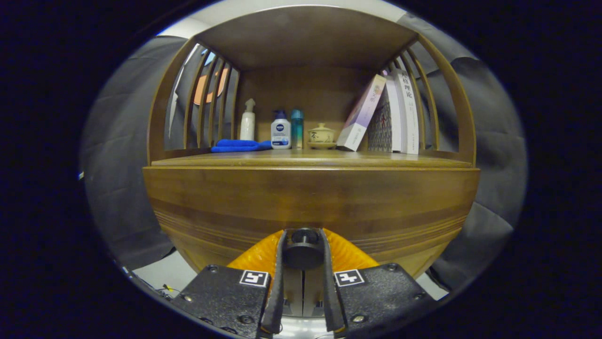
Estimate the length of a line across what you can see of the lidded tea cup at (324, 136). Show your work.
Actual size ≈ 7.3 cm
Opposite edges: (308, 136), (334, 136)
Size in pixels = 334 - 308 = 26 px
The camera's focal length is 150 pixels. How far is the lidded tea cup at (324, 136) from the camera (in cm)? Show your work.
Depth = focal length * actual size / size in pixels = 150 * 7.3 / 26 = 42.1 cm
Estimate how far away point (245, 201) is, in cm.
14.0
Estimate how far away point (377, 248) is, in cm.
14.4
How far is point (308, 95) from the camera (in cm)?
46.2
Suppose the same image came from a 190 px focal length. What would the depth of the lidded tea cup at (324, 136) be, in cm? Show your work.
Depth = focal length * actual size / size in pixels = 190 * 7.3 / 26 = 53.3 cm
